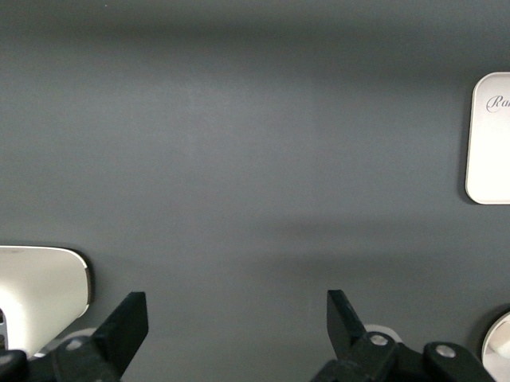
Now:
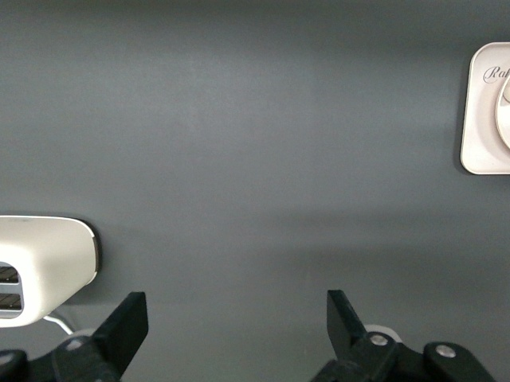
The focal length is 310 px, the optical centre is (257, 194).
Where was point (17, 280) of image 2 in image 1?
[2, 320]
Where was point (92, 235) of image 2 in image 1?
[85, 266]
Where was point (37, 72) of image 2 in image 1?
[33, 99]
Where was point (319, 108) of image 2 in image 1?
[321, 137]
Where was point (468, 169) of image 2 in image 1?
[473, 199]
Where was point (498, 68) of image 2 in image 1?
[501, 97]
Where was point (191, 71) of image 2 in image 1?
[190, 98]
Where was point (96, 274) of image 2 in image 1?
[87, 306]
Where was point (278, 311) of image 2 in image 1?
[278, 345]
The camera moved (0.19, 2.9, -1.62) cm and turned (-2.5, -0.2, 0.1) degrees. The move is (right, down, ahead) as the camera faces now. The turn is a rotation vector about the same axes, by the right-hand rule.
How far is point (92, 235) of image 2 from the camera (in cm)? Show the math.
In image 1: (85, 266)
Lens distortion: small
Without the rotation = (85, 266) rotated by (2.5, 0.2, -0.1) degrees = (88, 252)
Shift in y = 252 − 235 = 17 px
Pixels from centre = 252 − 194 = 58 px
Depth = (focal length × move down − pixels from centre × move ahead) ÷ shift = (310 × 2.9 − 58 × (-1.62)) ÷ 17 = (899 − (-93.96)) ÷ 17 = 992.96 ÷ 17 = 58.4 cm
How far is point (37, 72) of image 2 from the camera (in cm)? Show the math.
In image 1: (33, 99)
Lens distortion: small
Without the rotation = (33, 99) rotated by (2.5, 0.2, -0.1) degrees = (31, 85)
Shift in y = 85 − 72 = 13 px
Pixels from centre = 85 − 194 = -109 px
Depth = (focal length × move down − pixels from centre × move ahead) ÷ shift = (310 × 2.9 − (-109) × (-1.62)) ÷ 13 = (899 − 176.58) ÷ 13 = 722.42 ÷ 13 = 55.6 cm
